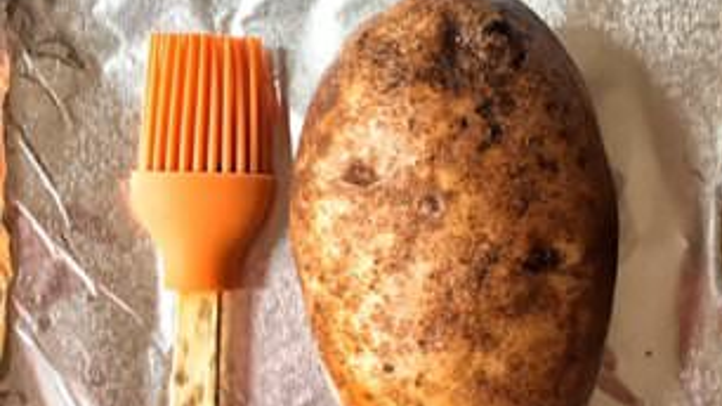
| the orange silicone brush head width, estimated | 2.9 centimetres |
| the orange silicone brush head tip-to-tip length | 5.5 centimetres |
